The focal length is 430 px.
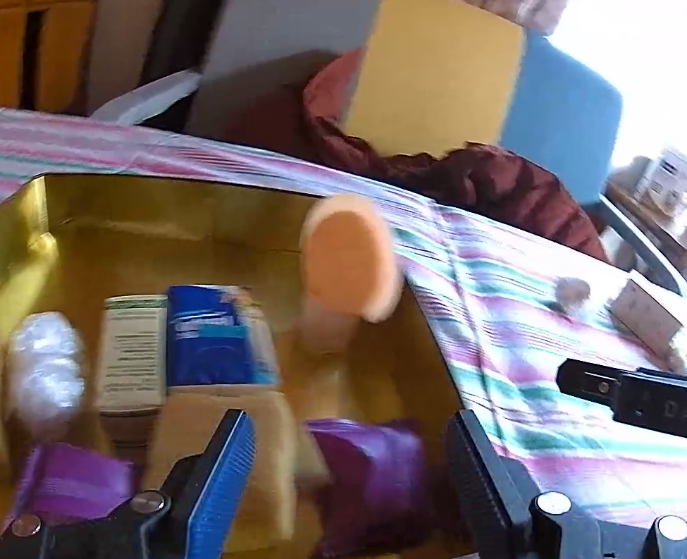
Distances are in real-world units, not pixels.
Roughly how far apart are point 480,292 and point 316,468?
0.884ft

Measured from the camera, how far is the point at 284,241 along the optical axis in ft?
1.12

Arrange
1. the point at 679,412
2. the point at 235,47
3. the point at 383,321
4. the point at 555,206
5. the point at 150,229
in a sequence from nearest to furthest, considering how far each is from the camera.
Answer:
the point at 679,412 → the point at 383,321 → the point at 150,229 → the point at 555,206 → the point at 235,47

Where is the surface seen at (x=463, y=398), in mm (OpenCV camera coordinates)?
(53, 53, 182)

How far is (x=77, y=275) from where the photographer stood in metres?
0.26

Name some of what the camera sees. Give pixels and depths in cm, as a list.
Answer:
- gold tin box (246, 216): 32.7 cm
- white wrapped ball (46, 371): 14.9 cm
- blue tissue pack (218, 335): 20.5 cm
- green-white carton (134, 357): 17.7 cm
- peach puff (352, 265): 22.7 cm

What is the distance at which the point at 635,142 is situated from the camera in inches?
50.36

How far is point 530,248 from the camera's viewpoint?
0.52m

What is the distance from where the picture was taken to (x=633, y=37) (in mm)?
1120

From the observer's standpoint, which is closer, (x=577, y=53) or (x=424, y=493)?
(x=424, y=493)

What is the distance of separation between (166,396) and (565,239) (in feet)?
2.39

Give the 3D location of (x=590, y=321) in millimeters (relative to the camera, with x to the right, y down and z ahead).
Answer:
(265, 42, 408)

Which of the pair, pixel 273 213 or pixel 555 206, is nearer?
pixel 273 213

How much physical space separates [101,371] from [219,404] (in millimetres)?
58

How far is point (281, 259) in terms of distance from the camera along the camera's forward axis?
1.104ft

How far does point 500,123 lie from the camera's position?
986mm

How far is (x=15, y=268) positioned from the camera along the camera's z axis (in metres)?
0.24

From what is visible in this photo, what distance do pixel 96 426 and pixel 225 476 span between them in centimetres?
10.8
